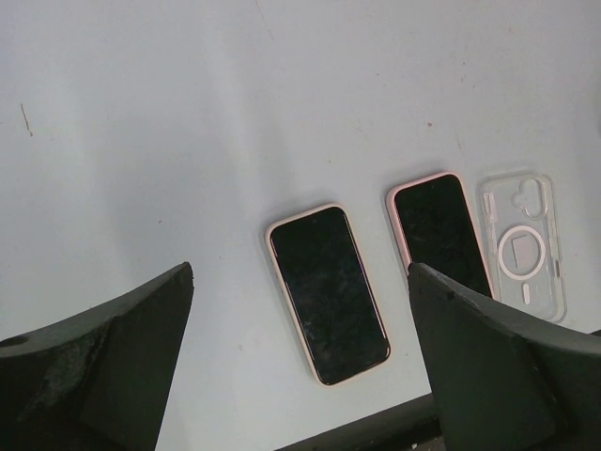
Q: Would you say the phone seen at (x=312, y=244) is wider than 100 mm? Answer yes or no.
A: no
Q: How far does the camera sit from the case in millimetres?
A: 362 mm
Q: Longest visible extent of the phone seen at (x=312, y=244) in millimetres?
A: 147 mm
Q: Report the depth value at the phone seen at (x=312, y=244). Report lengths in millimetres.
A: 310 mm
